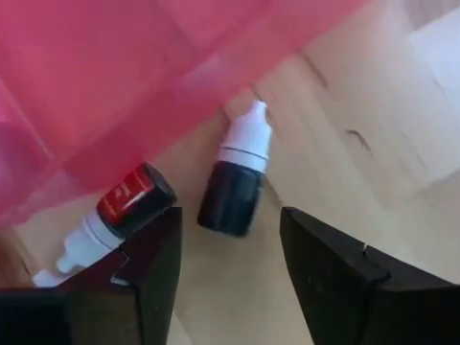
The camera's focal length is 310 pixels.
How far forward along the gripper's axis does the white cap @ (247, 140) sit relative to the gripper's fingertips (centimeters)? Estimated 1.4 cm.
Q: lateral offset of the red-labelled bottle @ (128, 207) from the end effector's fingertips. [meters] It's 0.038 m to the left.
